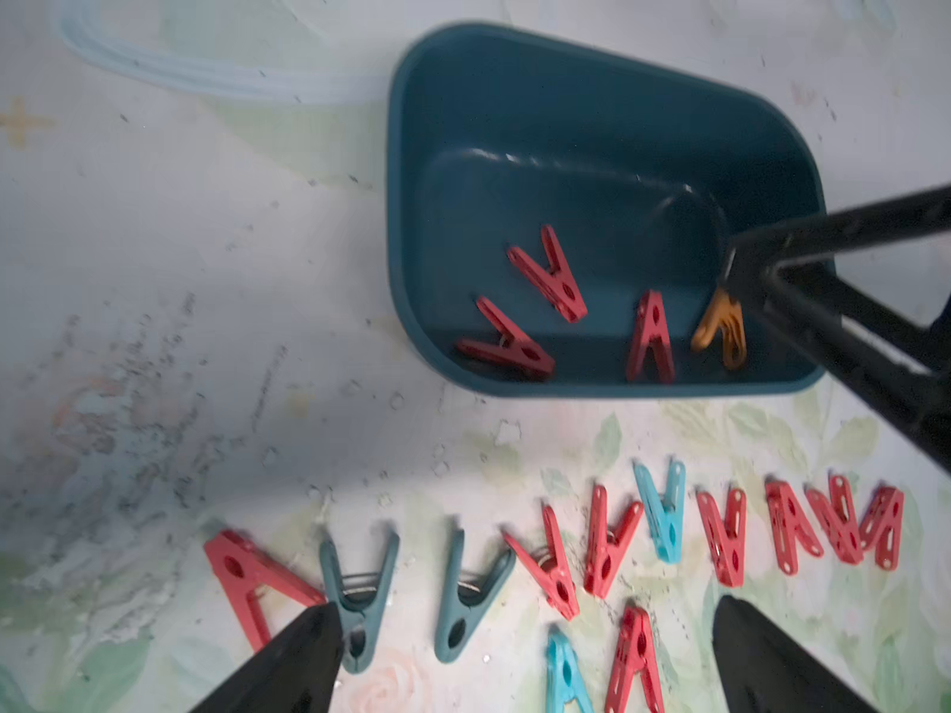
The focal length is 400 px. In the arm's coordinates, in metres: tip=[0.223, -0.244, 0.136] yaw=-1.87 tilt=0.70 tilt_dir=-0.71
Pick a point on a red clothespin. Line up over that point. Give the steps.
Red clothespin: pixel (243, 568)
Where the gripper would land: (450, 521)
Error right in the image ≈ -0.090 m
Error up in the image ≈ -0.012 m
Image right, in the arm's axes = (cos(yaw), sin(yaw)) = (cos(-1.87), sin(-1.87)) = (-0.295, -0.956)
Image up, in the arm's axes = (-sin(yaw), cos(yaw)) = (0.956, -0.295)
Move = error right × image right + error up × image up = -0.090 × (-0.295, -0.956) + (-0.012) × (0.956, -0.295) = (0.015, 0.090) m
Goal = tip + move = (0.223, -0.244) + (0.015, 0.090) = (0.238, -0.154) m
Distance to move = √(0.015² + 0.090²) = 0.091 m
Lined up before the move (within 0.02 m)? 0.091 ≥ 0.02, so no
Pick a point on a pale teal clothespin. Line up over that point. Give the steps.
Pale teal clothespin: pixel (663, 508)
Where the gripper would land: (450, 521)
Error right in the image ≈ 0.130 m
Error up in the image ≈ 0.001 m
Image right, in the arm's axes = (cos(yaw), sin(yaw)) = (cos(-1.87), sin(-1.87)) = (-0.295, -0.956)
Image up, in the arm's axes = (-sin(yaw), cos(yaw)) = (0.956, -0.295)
Move = error right × image right + error up × image up = 0.130 × (-0.295, -0.956) + 0.001 × (0.956, -0.295) = (-0.037, -0.125) m
Goal = tip + move = (0.223, -0.244) + (-0.037, -0.125) = (0.186, -0.369) m
Distance to move = √((-0.037)² + (-0.125)²) = 0.130 m
Lined up before the move (within 0.02 m)? 0.130 ≥ 0.02, so no
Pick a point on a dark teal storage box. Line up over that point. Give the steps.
Dark teal storage box: pixel (536, 129)
Where the gripper would land: (450, 521)
Error right in the image ≈ 0.042 m
Error up in the image ≈ 0.215 m
Image right, in the arm's axes = (cos(yaw), sin(yaw)) = (cos(-1.87), sin(-1.87)) = (-0.295, -0.956)
Image up, in the arm's axes = (-sin(yaw), cos(yaw)) = (0.956, -0.295)
Move = error right × image right + error up × image up = 0.042 × (-0.295, -0.956) + 0.215 × (0.956, -0.295) = (0.193, -0.104) m
Goal = tip + move = (0.223, -0.244) + (0.193, -0.104) = (0.416, -0.348) m
Distance to move = √(0.193² + (-0.104)²) = 0.219 m
Lined up before the move (within 0.02 m)? 0.219 ≥ 0.02, so no
